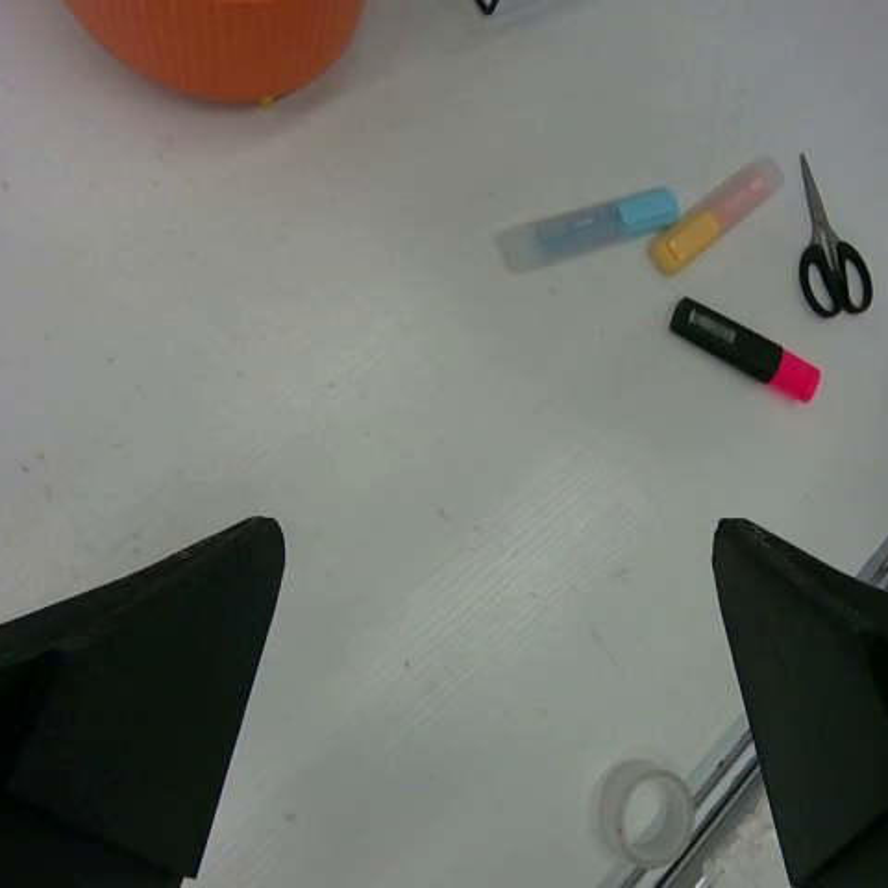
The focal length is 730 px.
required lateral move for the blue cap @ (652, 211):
Right
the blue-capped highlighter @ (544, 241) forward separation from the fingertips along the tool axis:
272 mm
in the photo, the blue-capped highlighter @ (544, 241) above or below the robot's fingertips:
Above
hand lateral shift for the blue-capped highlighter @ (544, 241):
Right 18 mm
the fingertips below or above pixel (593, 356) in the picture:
Below
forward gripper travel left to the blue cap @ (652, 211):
301 mm
